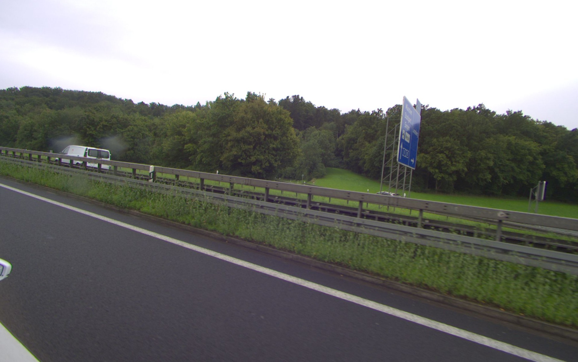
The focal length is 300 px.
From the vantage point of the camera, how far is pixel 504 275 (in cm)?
502

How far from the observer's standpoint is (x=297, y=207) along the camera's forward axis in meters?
7.67

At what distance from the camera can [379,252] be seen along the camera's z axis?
622cm

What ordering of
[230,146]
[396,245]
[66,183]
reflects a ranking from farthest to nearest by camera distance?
[230,146]
[66,183]
[396,245]

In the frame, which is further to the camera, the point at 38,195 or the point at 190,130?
the point at 190,130

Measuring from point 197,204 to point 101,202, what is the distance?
4.76 metres

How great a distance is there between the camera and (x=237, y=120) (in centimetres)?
3619

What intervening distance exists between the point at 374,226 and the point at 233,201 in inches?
160

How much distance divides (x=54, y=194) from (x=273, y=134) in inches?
1043

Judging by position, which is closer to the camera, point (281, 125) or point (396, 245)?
point (396, 245)

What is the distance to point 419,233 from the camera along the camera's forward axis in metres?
5.86

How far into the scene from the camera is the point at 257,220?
7884 mm

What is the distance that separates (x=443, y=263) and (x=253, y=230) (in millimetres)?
4230

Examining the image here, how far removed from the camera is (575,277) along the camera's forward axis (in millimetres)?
4744

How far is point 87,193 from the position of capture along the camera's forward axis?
38.5ft

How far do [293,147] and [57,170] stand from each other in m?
26.1

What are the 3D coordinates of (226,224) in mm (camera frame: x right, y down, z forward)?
(-1731, 929, 8055)

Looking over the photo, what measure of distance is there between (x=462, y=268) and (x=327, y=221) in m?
2.80

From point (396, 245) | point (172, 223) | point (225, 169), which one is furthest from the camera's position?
point (225, 169)

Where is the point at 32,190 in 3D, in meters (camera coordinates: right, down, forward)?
(-10.65, 0.07, 12.28)

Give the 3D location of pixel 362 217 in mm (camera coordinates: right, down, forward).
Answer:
(1667, 630, 6907)

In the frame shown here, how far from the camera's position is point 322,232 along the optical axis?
24.5 ft

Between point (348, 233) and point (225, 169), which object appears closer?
point (348, 233)
